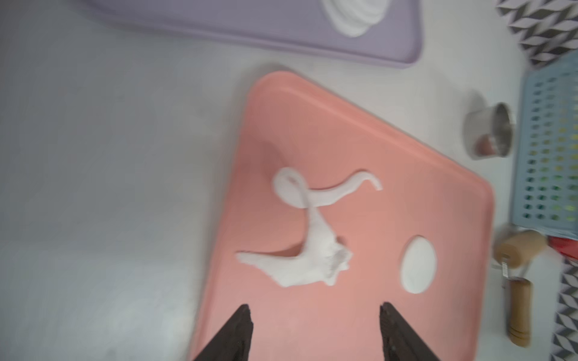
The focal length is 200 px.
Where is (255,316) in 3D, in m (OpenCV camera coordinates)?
(-0.038, 0.103, 0.173)

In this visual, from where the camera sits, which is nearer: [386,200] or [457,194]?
[386,200]

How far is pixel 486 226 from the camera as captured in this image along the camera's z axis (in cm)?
33.6

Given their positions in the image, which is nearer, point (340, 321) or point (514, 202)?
point (340, 321)

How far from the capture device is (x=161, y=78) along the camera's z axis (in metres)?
0.144

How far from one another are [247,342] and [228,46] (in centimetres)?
18.8

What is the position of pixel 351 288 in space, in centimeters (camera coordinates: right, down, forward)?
(5.5, 10.1, 21.8)

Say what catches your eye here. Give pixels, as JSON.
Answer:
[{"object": "steel ring cutter", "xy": [490, 134]}]

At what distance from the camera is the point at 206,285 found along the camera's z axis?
0.513 feet

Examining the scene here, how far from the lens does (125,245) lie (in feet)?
0.446

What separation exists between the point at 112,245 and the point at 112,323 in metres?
0.048

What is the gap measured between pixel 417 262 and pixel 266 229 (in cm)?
20.9

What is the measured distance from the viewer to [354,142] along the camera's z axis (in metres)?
0.220

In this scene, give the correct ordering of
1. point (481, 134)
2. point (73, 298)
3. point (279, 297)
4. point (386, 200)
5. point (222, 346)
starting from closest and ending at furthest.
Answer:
1. point (222, 346)
2. point (73, 298)
3. point (279, 297)
4. point (386, 200)
5. point (481, 134)

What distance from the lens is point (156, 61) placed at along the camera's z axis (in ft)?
0.466

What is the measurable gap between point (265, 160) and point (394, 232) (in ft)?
0.582

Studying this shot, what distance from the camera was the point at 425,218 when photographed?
274 mm

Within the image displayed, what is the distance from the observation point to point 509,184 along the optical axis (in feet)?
1.243
